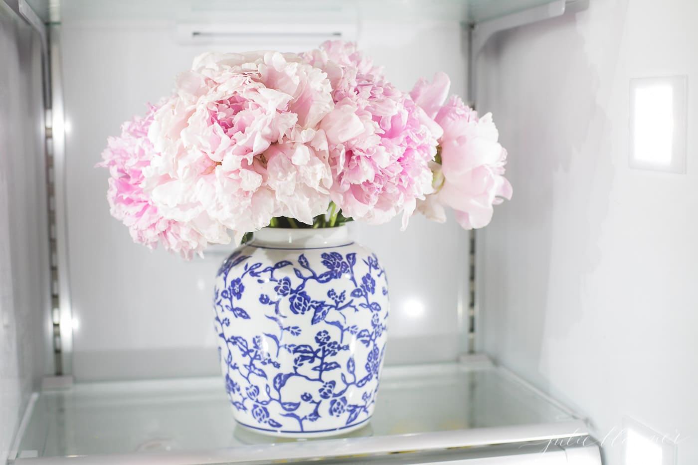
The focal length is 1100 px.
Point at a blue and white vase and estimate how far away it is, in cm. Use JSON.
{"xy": [302, 331], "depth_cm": 88.9}
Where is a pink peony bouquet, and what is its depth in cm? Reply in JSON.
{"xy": [298, 152], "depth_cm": 79.9}
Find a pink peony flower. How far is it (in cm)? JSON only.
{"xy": [242, 141], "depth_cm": 79.4}
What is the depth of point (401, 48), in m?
1.116
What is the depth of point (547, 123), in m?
1.009
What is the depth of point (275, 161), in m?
0.802
